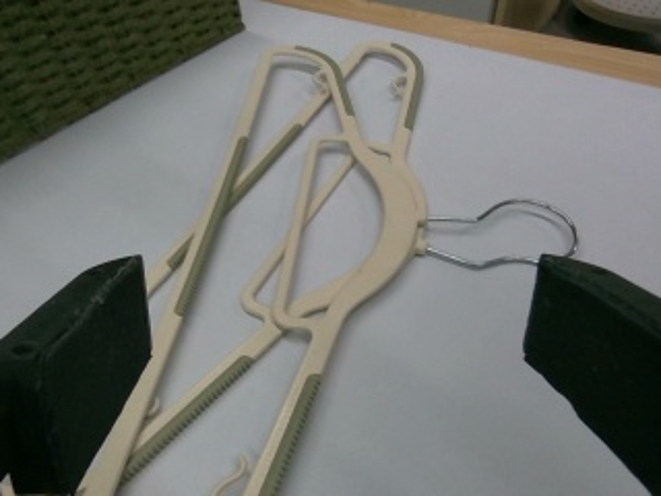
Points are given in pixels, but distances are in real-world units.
d(the spot at pixel (447, 222), the spot at pixel (13, 100)) - 12.9 inches
deeper of the spot at pixel (13, 100) and the spot at pixel (618, 36) - The spot at pixel (618, 36)
camera range to the spot at pixel (597, 85) - 13.6 inches
the spot at pixel (319, 244) distance from lens - 10.2 inches
farther one between the spot at pixel (463, 298) and the spot at pixel (447, 222) - The spot at pixel (447, 222)
the spot at pixel (197, 342) → the spot at pixel (618, 36) length - 76.0 inches
